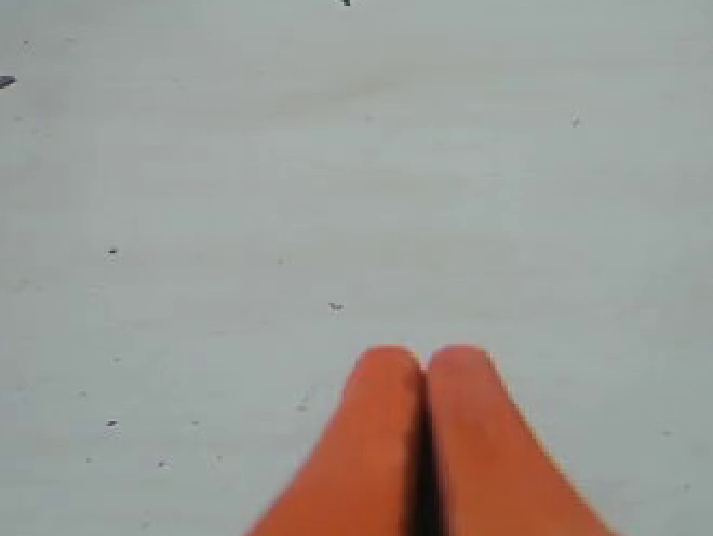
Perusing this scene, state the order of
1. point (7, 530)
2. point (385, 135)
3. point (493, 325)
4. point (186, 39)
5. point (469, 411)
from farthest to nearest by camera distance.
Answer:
point (186, 39)
point (385, 135)
point (493, 325)
point (7, 530)
point (469, 411)

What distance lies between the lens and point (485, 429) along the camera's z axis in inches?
3.83

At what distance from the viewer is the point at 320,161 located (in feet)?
1.503

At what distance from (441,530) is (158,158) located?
0.384 m

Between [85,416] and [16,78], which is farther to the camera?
[16,78]

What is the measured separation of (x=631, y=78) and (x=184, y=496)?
0.980 ft

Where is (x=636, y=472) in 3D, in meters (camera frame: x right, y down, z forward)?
(0.084, 0.061, 0.326)

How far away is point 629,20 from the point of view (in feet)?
1.797

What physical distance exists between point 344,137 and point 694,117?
160 mm

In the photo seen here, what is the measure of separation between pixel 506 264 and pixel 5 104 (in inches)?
9.99

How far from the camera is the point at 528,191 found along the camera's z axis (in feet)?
1.431

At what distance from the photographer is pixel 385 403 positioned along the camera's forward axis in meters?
0.103

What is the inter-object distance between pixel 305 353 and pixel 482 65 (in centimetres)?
21.1

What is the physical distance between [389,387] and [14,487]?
25.5cm

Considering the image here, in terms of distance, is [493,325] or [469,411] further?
[493,325]

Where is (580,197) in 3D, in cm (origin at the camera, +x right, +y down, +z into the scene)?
(9.2, -2.8, 43.1)

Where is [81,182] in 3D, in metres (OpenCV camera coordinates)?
(-0.115, -0.036, 0.451)

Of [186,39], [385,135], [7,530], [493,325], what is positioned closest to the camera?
[7,530]

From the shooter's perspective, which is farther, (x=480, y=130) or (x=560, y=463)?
(x=480, y=130)

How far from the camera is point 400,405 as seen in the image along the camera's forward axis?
0.102 m

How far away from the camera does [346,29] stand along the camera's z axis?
0.552 meters

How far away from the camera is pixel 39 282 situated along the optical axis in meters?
0.404

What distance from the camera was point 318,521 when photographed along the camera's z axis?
84mm
